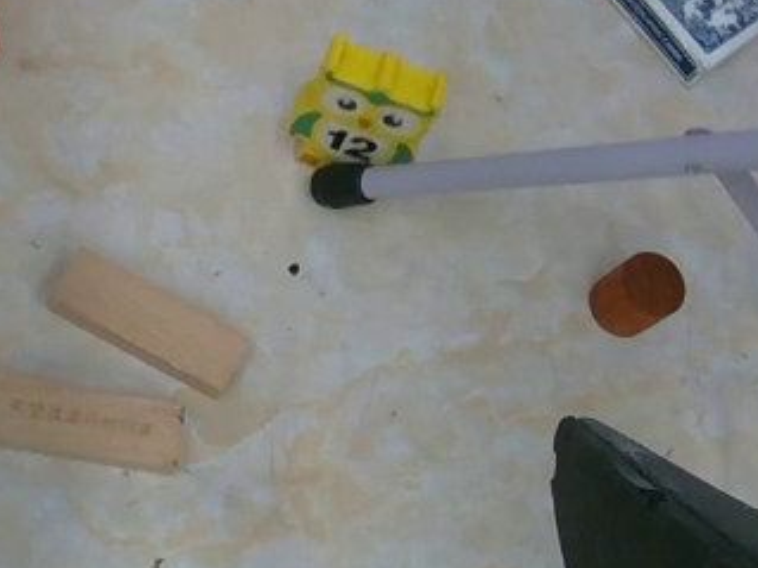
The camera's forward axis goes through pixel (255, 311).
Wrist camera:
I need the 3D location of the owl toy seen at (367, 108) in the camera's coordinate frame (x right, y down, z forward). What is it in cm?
[4.4, -7.9, 39.9]
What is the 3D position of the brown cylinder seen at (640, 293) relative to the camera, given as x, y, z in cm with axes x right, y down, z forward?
[16.0, -0.7, 42.6]
